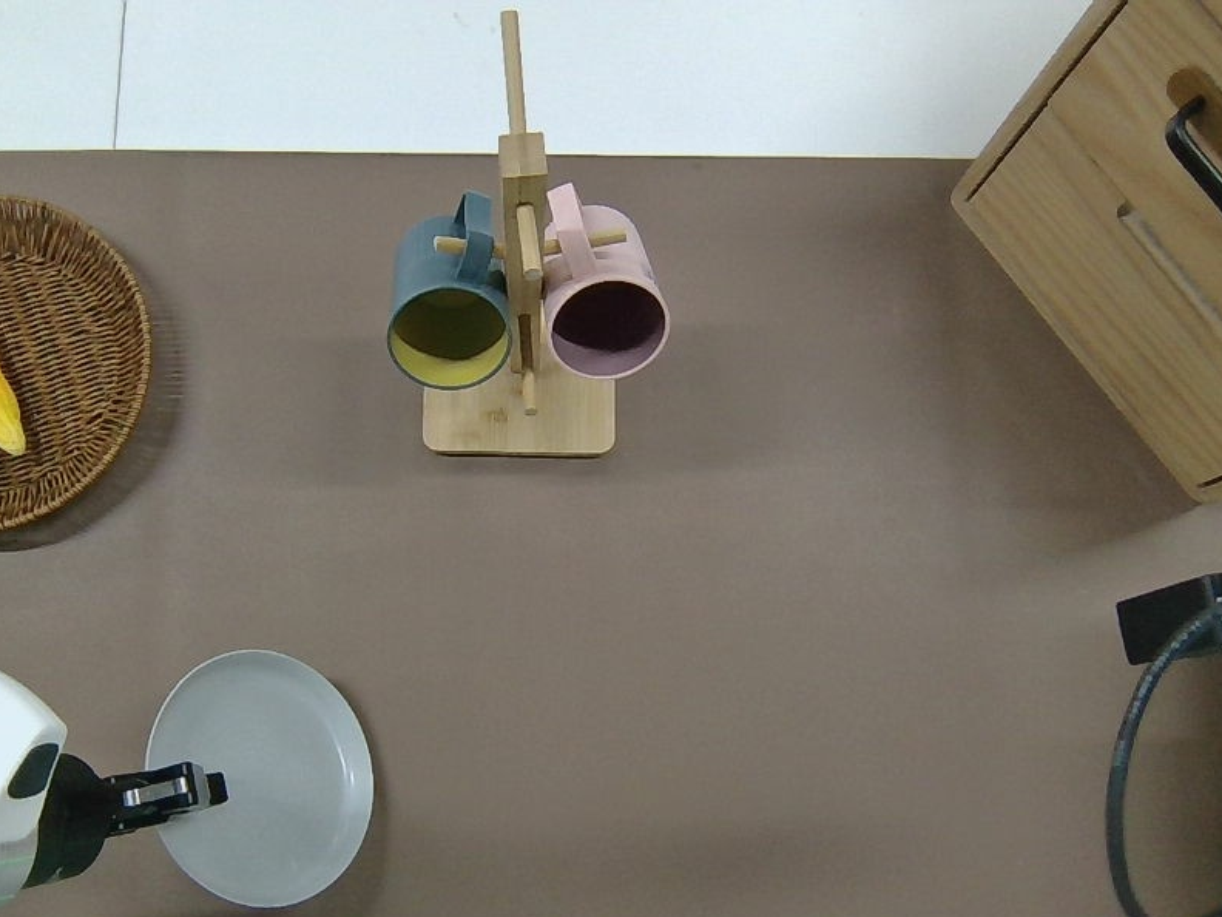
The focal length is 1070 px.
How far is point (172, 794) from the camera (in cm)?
66.0
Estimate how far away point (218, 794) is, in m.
0.743
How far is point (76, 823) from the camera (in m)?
0.612
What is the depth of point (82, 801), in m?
0.619
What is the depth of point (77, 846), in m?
0.615
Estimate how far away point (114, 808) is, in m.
0.637
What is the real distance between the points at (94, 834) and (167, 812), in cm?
7.4
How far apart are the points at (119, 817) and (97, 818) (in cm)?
2.0
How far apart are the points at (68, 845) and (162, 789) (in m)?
0.064
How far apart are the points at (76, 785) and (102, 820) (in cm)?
2.6
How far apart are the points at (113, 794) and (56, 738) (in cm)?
8.3
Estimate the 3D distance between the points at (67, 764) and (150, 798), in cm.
5.4
